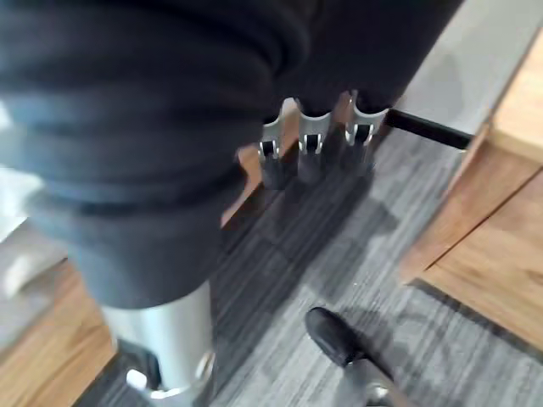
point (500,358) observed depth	0.683 m
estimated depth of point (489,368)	0.674 m
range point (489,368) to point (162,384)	0.862 m
